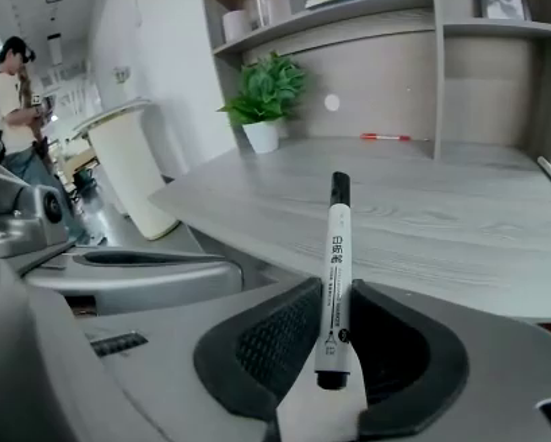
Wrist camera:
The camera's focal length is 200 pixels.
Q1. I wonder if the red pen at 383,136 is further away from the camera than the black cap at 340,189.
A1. yep

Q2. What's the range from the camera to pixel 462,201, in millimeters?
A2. Measured from the camera, pixel 462,201 is 214 mm away.

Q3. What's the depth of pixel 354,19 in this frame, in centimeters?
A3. The range from the camera to pixel 354,19 is 30.7 cm.

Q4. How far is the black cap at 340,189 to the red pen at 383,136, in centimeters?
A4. The black cap at 340,189 and the red pen at 383,136 sit about 45.7 cm from each other.

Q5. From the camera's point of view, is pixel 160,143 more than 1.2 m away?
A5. yep

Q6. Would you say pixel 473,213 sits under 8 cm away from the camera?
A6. nope

